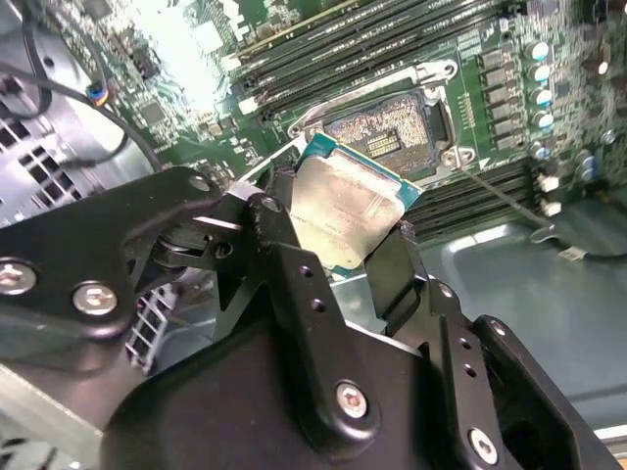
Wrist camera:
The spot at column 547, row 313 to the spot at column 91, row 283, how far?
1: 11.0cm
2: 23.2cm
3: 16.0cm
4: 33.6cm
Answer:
2: 23.2cm
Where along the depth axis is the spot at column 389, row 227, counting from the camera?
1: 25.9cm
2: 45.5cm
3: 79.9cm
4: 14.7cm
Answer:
4: 14.7cm
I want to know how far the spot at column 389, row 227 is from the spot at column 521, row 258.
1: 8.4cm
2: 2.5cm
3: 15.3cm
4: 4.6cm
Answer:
3: 15.3cm
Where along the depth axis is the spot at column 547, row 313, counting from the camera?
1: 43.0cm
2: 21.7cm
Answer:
2: 21.7cm
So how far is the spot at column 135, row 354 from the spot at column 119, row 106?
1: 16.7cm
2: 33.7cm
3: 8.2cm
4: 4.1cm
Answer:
1: 16.7cm
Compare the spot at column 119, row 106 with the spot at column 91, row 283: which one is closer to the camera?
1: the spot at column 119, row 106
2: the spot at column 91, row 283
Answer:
2: the spot at column 91, row 283
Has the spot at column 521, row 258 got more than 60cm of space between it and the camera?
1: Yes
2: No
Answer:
2: No
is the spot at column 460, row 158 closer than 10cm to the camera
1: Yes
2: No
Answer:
2: No
